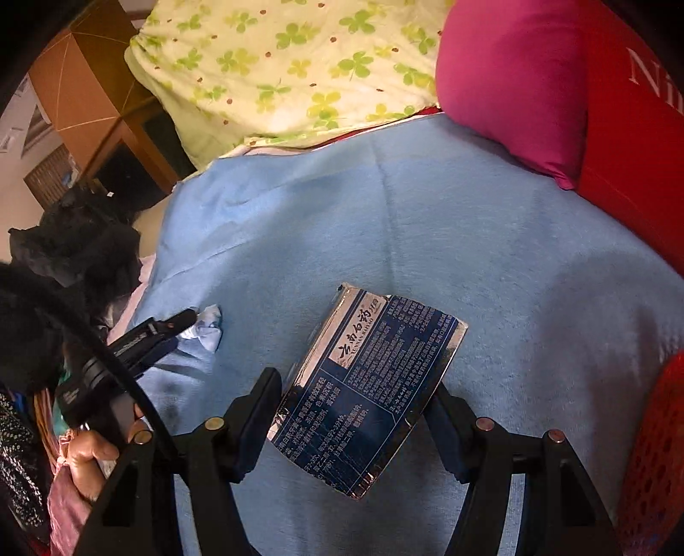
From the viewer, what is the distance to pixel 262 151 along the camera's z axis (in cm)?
50.7

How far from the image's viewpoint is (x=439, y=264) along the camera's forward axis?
0.203 metres

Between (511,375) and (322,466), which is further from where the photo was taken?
(511,375)

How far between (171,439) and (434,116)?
622 mm

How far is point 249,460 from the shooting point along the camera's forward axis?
0.072 m

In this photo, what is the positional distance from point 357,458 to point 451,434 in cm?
4.1

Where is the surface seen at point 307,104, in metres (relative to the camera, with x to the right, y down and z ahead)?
(-0.104, -0.515, 0.541)

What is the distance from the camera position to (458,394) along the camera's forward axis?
0.473 feet

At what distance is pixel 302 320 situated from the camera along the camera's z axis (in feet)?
0.748

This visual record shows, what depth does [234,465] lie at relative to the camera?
6.2 cm

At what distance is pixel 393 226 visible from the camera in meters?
0.250

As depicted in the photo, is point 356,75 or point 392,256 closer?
point 392,256

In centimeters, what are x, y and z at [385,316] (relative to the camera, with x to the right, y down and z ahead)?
(1.6, 0.7, 11.1)

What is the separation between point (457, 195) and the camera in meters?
0.244

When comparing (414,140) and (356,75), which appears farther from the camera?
(356,75)

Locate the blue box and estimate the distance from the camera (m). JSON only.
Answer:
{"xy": [368, 385], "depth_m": 0.103}

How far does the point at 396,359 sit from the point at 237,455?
0.070m

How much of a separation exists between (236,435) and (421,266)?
0.183 meters

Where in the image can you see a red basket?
(654, 448)
